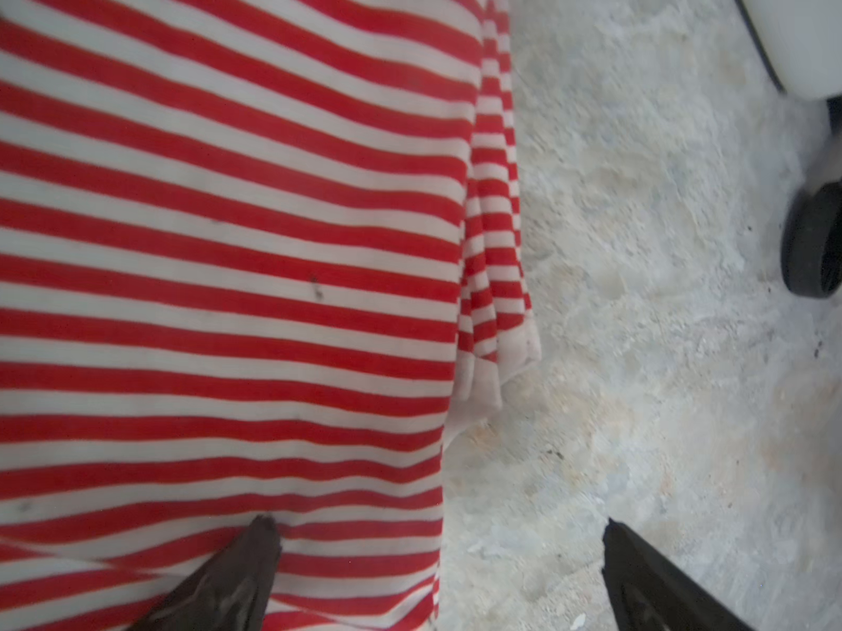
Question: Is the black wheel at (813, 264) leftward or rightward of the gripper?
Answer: right

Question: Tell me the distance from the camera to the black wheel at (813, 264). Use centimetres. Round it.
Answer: 18 cm

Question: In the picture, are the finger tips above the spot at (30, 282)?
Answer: no

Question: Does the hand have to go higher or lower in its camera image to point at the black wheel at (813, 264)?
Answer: up

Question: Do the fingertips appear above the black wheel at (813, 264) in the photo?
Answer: no

